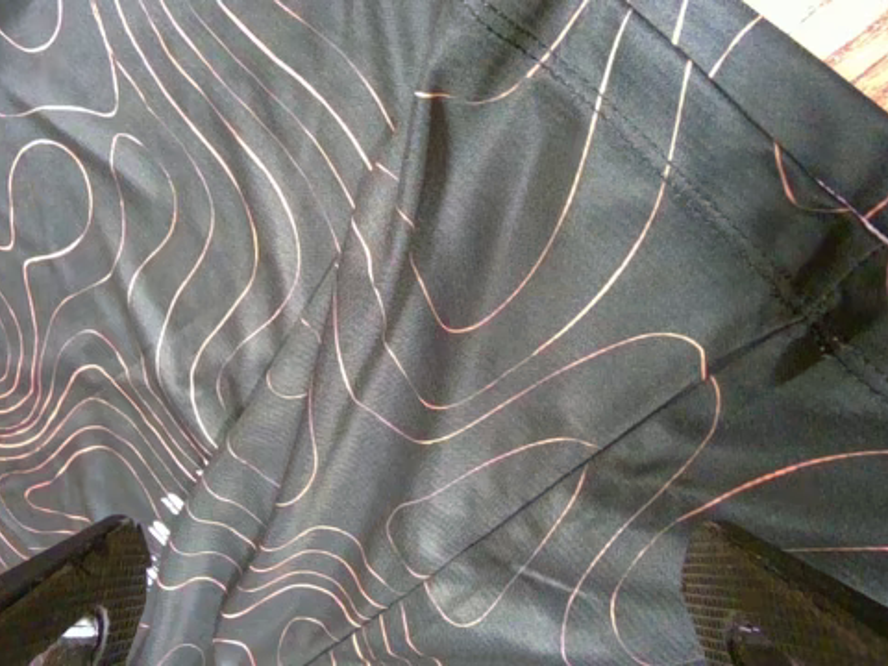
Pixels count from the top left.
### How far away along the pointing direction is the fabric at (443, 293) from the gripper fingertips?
Roughly 8.0 cm

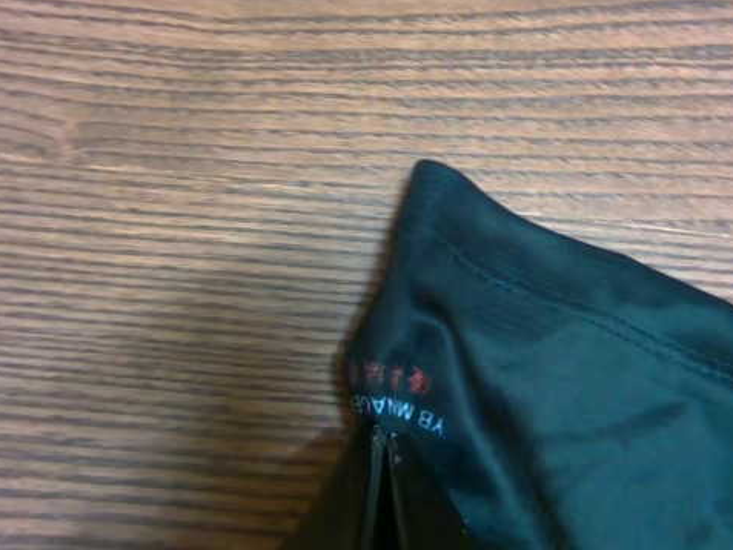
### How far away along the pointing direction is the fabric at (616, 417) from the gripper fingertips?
Roughly 1.9 cm

